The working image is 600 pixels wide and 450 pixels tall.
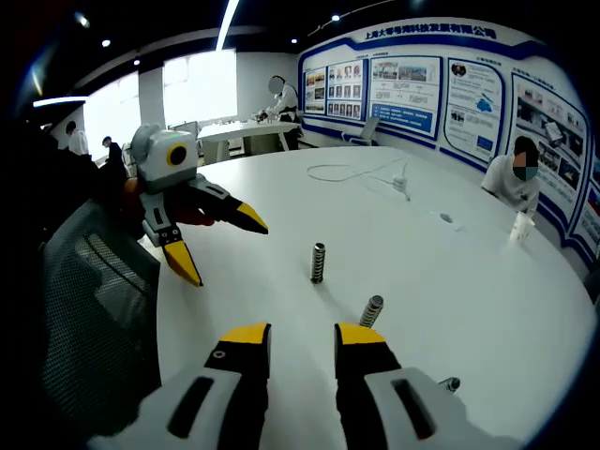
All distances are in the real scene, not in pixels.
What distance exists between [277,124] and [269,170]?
1.887m

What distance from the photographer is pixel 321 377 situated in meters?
0.152

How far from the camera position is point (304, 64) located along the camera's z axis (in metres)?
3.322

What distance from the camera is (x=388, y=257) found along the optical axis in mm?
291

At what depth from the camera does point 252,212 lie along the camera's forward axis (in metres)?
0.232

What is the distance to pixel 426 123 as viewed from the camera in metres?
1.718

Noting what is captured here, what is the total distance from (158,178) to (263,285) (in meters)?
0.188

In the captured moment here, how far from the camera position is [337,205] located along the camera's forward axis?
0.423 metres

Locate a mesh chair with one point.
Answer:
[94, 309]

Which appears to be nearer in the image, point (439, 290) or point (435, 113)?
point (439, 290)

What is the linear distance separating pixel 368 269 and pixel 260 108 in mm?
4668

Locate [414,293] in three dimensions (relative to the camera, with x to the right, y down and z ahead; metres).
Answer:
(0.152, 0.086, 0.230)

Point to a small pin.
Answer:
(450, 382)

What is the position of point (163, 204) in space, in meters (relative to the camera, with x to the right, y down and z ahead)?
(-0.163, -0.031, 0.187)

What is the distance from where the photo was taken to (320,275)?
248 mm

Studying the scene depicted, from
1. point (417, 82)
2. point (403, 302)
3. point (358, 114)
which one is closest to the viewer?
point (403, 302)

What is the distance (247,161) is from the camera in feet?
2.353

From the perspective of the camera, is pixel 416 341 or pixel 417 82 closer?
pixel 416 341

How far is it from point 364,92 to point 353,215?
9.783ft
